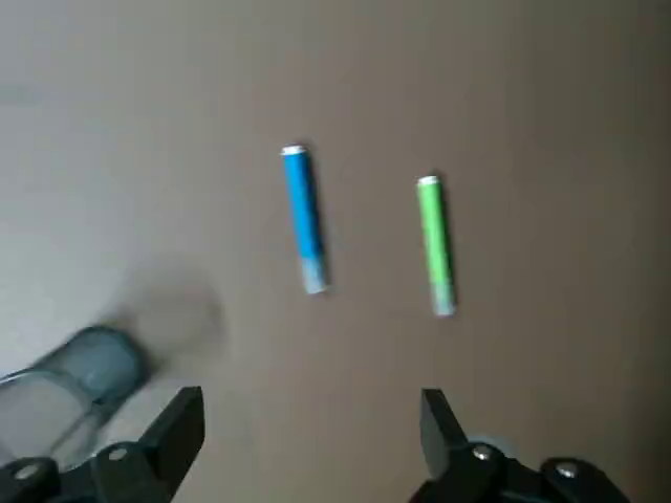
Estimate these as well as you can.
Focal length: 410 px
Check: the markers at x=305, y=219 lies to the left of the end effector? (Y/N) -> Y
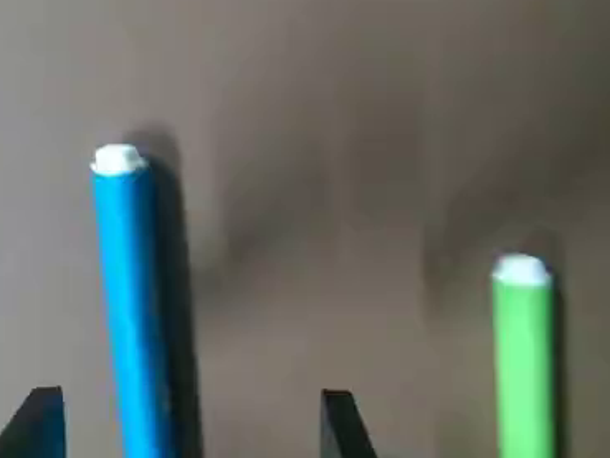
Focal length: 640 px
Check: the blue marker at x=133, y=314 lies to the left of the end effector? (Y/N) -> Y
